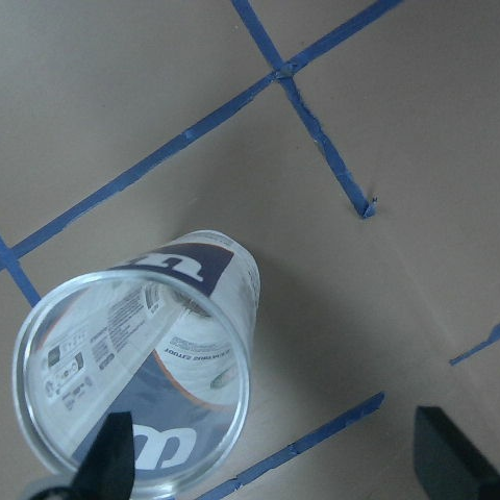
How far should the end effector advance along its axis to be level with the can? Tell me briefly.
10.1 centimetres or so.

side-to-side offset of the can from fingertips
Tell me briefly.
Maybe 6.0 centimetres to the left.

